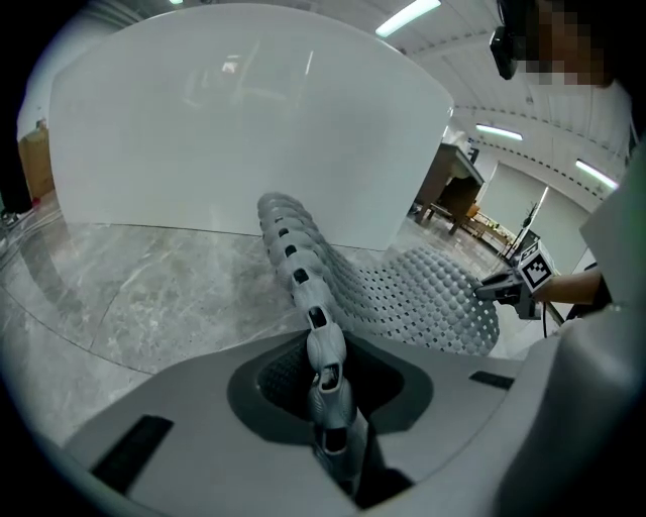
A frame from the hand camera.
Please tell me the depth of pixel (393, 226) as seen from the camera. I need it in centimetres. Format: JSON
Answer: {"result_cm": 50.0}
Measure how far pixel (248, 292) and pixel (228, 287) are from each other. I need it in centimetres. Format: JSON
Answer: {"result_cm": 4.0}
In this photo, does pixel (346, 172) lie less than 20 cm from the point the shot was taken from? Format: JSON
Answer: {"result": false}
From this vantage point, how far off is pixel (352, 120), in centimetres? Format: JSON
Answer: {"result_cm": 27.6}
